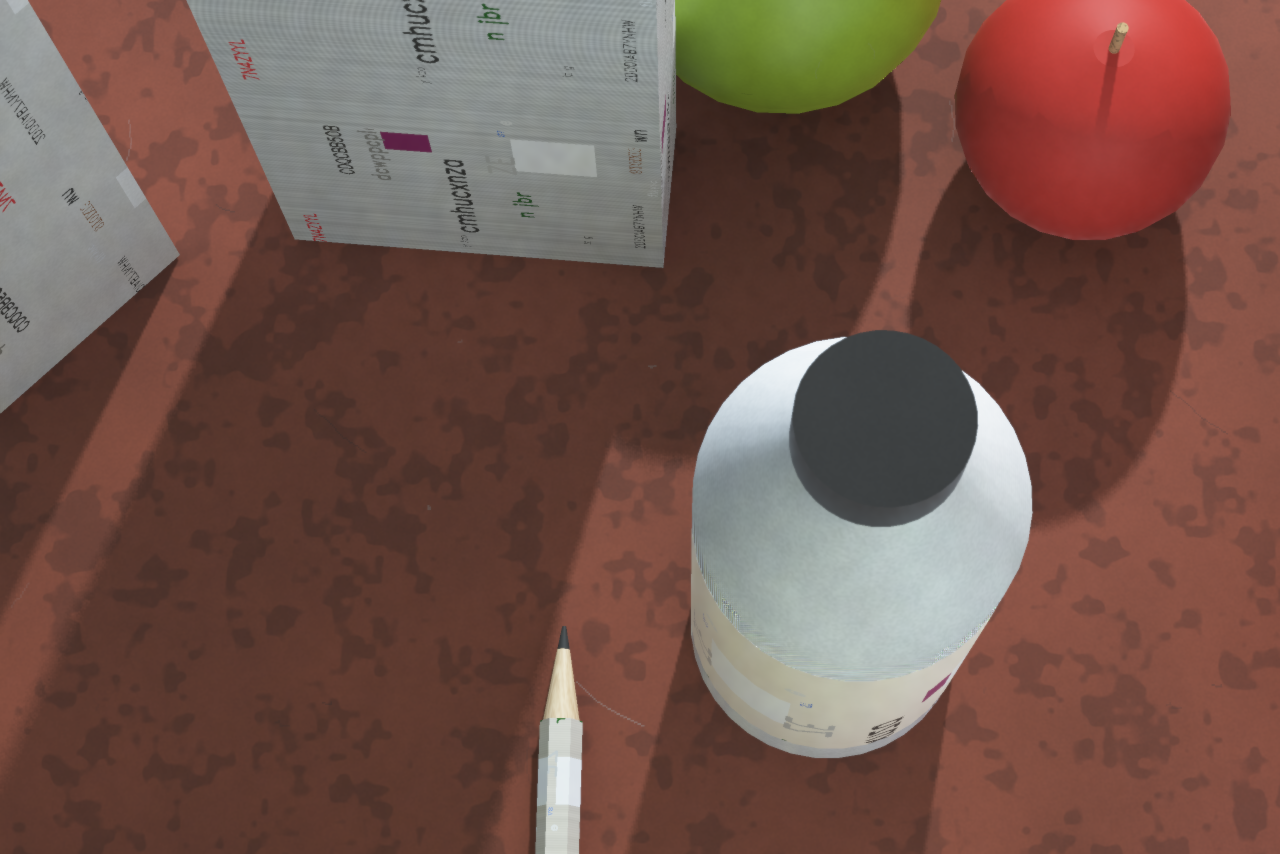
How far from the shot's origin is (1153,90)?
0.498m

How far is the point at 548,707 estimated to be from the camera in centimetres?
51.1

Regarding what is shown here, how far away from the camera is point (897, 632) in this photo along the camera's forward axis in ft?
1.305

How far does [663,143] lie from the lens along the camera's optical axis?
1.617ft

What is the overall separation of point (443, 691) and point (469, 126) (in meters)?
0.132

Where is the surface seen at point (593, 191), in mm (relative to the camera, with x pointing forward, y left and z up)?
(505, 10, 53)

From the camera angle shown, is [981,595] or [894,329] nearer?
[981,595]

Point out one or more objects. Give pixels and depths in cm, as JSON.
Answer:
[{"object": "bottle", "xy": [850, 539], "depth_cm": 38.1}]

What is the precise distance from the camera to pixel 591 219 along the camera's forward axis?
0.521 m

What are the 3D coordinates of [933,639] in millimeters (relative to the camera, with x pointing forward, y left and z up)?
(402, -52, -38)

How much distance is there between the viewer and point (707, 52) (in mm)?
513

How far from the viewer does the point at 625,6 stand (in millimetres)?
418

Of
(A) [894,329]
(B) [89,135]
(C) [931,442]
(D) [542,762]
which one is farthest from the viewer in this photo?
(A) [894,329]

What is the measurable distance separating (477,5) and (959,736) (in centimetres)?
20.4

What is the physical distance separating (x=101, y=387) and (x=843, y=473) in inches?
9.58

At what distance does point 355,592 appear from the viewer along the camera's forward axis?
20.73 inches

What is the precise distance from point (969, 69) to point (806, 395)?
7.00 inches
